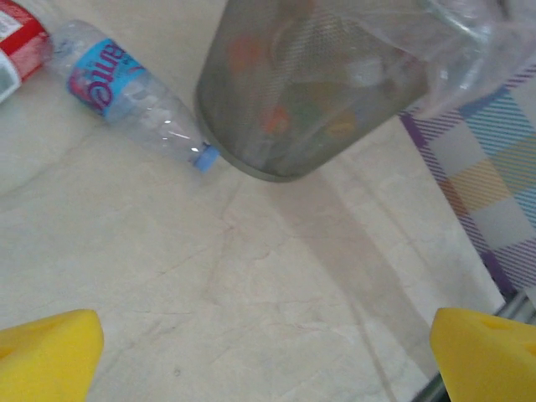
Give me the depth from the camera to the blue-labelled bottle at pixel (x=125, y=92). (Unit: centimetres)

32.4 cm

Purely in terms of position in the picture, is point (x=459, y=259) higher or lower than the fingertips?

higher

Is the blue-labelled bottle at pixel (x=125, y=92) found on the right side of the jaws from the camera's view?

no

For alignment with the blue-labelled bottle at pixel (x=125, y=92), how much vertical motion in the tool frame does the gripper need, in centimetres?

2.8 cm up

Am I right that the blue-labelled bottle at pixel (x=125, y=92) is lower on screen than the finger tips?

no

